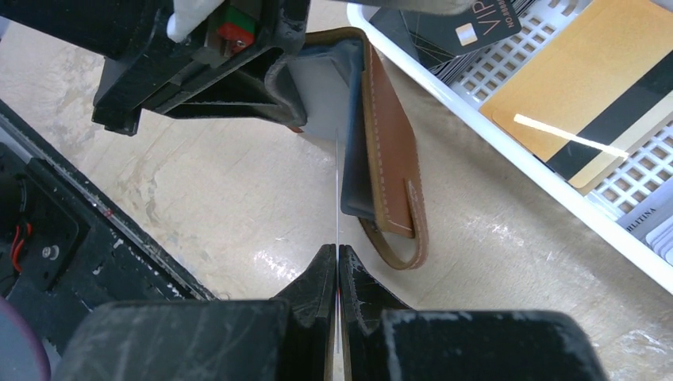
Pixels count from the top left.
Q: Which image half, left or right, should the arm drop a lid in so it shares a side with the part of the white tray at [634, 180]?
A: right
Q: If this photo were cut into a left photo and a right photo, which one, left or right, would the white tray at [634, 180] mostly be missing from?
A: left
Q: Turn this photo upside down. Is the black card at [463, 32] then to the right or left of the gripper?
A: left
